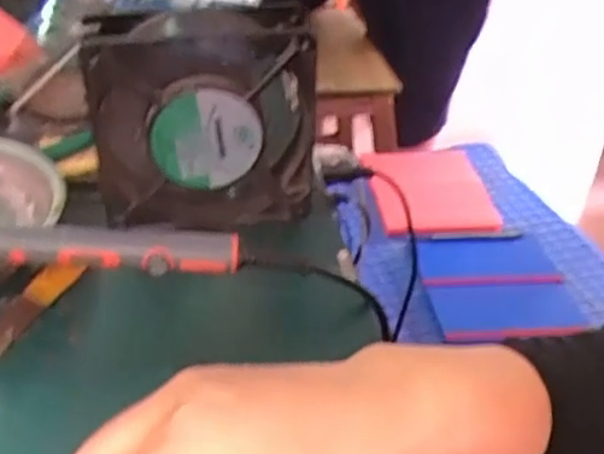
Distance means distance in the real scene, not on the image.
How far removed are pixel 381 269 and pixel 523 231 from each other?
8.68 inches

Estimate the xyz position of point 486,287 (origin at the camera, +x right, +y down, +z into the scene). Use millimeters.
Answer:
(220, 73, 878)

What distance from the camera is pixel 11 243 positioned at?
34.1 centimetres

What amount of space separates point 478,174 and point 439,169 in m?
0.074

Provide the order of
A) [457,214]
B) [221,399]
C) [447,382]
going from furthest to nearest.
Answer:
[457,214] → [447,382] → [221,399]

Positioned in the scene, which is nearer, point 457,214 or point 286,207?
point 286,207

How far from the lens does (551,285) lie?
2.941ft

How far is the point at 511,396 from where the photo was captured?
0.281m

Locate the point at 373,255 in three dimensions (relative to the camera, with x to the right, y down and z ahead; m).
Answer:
(0.094, 0.037, 0.969)

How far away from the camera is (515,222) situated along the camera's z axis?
1.032 metres

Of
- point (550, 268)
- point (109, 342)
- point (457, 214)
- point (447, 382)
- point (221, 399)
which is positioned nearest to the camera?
point (221, 399)

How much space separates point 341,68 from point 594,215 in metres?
1.051

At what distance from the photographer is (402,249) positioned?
0.938 meters

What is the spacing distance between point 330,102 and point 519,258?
518mm

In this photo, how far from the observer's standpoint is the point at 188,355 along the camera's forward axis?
37.6 centimetres

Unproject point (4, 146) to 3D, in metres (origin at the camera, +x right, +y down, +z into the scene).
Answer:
(-0.174, -0.047, 0.429)

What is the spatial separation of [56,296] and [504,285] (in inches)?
24.35

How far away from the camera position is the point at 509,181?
1.129m

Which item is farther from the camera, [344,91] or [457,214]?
[344,91]

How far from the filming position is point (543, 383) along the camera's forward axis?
0.294 m

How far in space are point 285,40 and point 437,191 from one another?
710 mm

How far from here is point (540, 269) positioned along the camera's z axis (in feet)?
3.003

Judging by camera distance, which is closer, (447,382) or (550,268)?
(447,382)
